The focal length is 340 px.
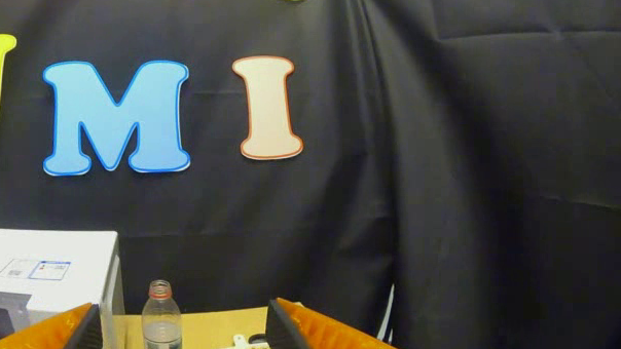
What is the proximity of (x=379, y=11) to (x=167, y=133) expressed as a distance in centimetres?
77.2

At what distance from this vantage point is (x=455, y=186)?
2.532 ft

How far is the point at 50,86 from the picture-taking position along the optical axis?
0.54 meters

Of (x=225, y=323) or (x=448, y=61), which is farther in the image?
(x=448, y=61)

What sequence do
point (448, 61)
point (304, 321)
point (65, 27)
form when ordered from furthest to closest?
1. point (448, 61)
2. point (65, 27)
3. point (304, 321)

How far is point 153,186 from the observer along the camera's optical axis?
68.2cm

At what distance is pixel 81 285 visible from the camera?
0.914 feet

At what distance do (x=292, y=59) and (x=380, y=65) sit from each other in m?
0.26

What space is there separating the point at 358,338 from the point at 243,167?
71.1 centimetres

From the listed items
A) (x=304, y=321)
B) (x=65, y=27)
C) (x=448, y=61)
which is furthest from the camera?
(x=448, y=61)

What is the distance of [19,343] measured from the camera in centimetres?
6.7

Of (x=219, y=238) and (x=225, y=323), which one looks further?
(x=219, y=238)

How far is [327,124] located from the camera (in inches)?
36.24

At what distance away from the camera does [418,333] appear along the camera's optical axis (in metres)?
0.74

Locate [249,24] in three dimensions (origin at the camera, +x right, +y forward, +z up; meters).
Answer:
(-0.135, 0.814, 0.469)

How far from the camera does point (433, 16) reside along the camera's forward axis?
784 millimetres

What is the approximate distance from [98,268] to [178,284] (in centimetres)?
41.7

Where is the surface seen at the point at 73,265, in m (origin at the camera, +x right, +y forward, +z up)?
(-0.289, 0.323, -0.139)

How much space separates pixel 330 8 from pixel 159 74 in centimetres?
61.1

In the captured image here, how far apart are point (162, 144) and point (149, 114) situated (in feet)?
0.28

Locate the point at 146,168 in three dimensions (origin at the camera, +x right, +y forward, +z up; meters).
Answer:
(-0.366, 0.672, 0.014)

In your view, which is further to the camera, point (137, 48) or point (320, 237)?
point (320, 237)

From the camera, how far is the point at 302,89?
2.911 feet
